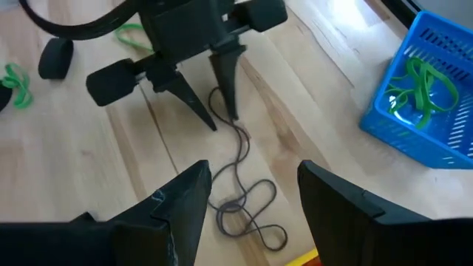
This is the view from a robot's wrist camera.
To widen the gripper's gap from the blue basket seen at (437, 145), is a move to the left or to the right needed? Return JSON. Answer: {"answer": "left"}
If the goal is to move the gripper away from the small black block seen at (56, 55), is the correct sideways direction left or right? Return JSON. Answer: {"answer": "right"}
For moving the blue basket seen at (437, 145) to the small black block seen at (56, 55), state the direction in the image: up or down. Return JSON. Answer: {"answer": "up"}
